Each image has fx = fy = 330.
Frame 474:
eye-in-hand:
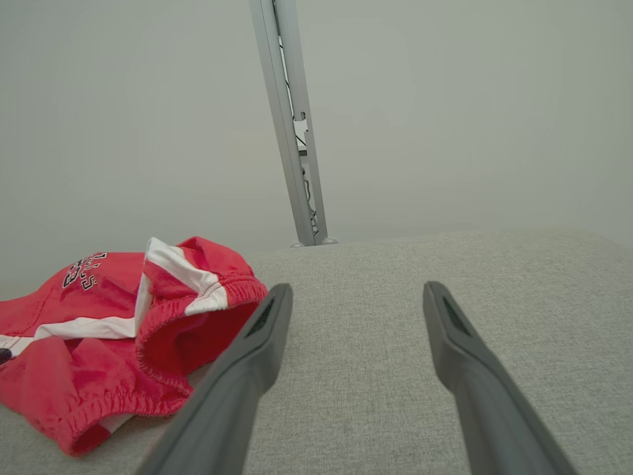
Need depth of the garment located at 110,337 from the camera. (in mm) 266 mm.
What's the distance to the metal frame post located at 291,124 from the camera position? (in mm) 649 mm.
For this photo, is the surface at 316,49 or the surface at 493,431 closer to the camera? The surface at 493,431.
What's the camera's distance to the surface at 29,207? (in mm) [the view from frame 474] 758 mm.
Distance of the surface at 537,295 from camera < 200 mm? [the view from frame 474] Nope.
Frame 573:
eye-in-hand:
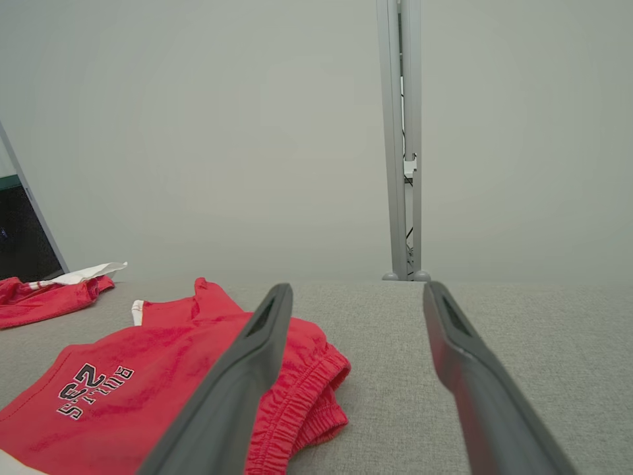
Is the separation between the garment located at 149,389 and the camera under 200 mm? Nope.
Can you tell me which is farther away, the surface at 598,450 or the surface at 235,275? The surface at 235,275.
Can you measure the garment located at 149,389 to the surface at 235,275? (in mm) 615 mm.
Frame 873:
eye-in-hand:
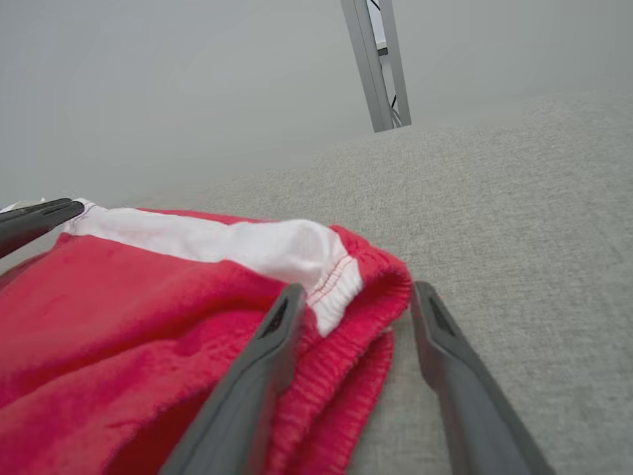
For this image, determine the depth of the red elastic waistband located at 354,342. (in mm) 101 mm.
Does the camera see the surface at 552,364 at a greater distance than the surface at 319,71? Nope.
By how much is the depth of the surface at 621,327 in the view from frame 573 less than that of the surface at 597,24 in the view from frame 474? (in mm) 234 mm.
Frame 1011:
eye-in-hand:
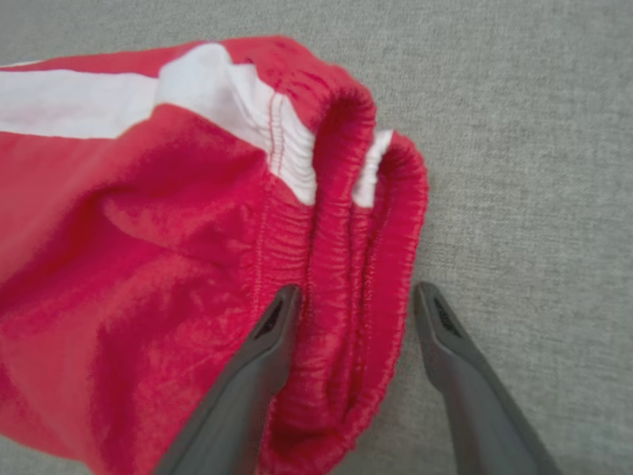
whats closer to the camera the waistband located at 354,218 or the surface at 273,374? The surface at 273,374.
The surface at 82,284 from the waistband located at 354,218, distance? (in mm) 101 mm.
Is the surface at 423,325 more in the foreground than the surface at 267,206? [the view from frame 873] Yep.
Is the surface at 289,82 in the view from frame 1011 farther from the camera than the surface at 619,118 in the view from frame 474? Nope.
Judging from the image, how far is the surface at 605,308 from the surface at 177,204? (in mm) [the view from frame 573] 864 mm.
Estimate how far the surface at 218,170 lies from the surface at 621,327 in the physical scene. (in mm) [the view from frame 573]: 767 mm.
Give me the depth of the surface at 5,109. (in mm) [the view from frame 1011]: 174 mm.
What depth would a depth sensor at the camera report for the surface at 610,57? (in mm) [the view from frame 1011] 98 mm.
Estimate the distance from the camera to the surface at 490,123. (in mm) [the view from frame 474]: 602 mm.
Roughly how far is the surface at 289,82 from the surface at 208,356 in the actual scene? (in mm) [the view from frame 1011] 87 mm.
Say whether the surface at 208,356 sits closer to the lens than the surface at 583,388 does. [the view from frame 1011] Nope.
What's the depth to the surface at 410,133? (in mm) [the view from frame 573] 640 mm.
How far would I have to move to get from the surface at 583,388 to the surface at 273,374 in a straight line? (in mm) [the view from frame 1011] 80 mm.
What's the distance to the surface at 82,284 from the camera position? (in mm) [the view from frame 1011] 123 mm.
